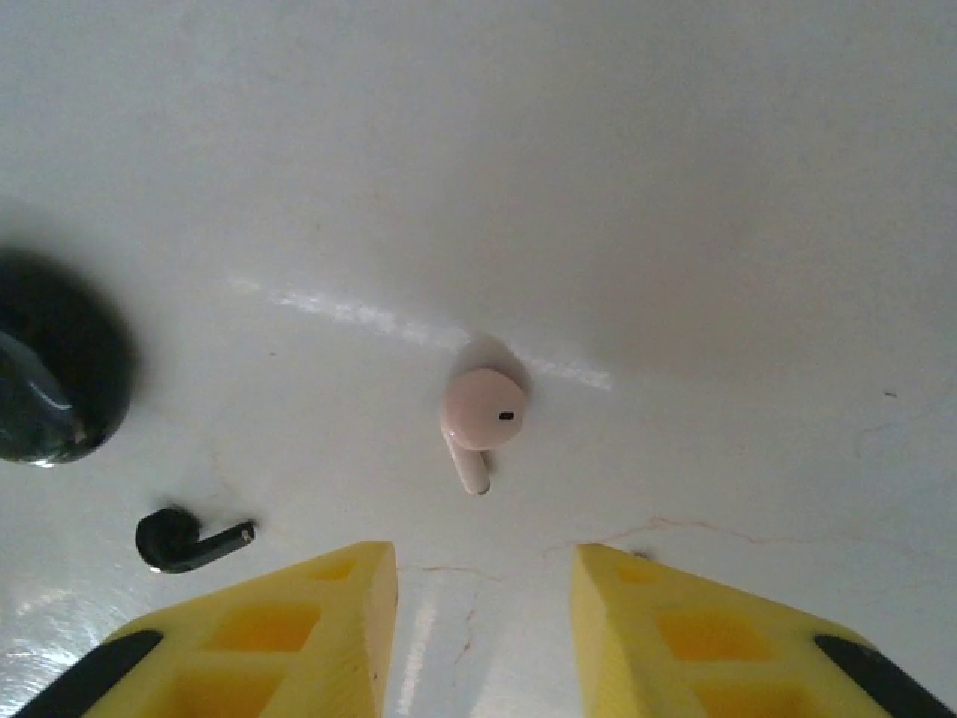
> which closer to fingertip, the small black hooked earbud at (171,546) or the pink earbud at (483,404)
pink earbud
